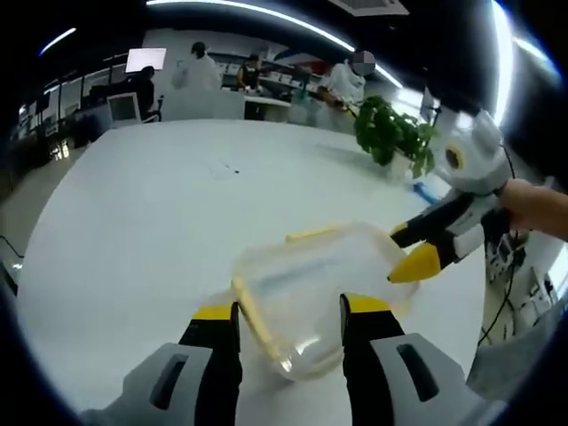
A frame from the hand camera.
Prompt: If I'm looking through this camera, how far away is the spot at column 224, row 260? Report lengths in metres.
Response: 0.209 metres

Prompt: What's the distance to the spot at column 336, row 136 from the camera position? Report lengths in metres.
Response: 1.116 metres

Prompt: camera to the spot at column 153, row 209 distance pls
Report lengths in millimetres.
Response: 236 millimetres

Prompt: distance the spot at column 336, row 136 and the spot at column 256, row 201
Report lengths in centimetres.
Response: 99.4 centimetres

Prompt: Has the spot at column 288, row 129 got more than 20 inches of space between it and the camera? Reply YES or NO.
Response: YES

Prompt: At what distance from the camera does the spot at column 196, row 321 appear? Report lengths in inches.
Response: 2.9 inches

